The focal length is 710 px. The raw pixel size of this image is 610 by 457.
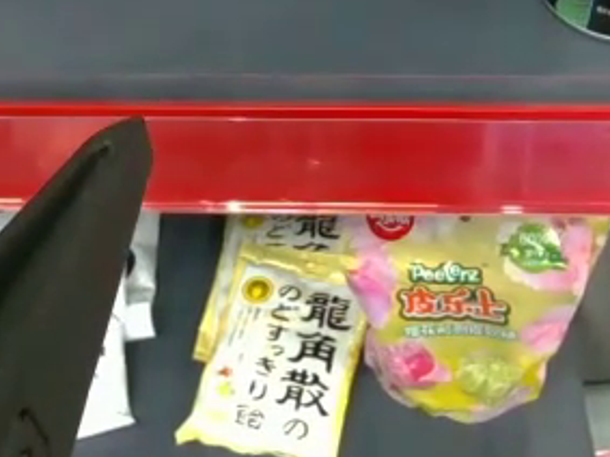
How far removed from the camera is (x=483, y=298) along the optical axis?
19.14 inches

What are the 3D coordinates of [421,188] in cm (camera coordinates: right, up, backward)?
(4.0, 1.4, -24.0)

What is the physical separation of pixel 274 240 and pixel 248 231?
0.028 meters

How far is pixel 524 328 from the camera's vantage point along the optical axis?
492mm

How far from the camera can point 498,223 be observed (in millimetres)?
464

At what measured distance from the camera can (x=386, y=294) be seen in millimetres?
512

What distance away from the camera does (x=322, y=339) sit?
0.613 m

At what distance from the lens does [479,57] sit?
23.0cm

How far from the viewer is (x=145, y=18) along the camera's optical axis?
26.4 centimetres

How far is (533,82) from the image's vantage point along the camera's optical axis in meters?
0.222

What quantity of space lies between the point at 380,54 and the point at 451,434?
1.375 ft

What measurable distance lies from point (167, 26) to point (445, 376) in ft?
1.233

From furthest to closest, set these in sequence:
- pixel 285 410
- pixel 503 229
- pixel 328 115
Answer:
pixel 285 410, pixel 503 229, pixel 328 115

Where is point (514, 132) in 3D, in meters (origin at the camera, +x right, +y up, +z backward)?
(0.069, 0.031, -0.226)

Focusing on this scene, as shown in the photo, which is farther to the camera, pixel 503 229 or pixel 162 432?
pixel 162 432

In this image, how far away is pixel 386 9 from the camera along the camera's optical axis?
0.252m

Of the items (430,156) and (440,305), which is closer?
(430,156)

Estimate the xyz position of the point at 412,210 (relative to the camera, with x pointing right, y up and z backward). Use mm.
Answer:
(38, 6, -245)

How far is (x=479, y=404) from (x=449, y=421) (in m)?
0.035

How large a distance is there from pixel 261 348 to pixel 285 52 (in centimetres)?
40.3

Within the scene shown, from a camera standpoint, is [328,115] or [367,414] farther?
[367,414]

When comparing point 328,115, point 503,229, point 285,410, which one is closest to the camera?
point 328,115

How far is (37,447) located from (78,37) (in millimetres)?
203
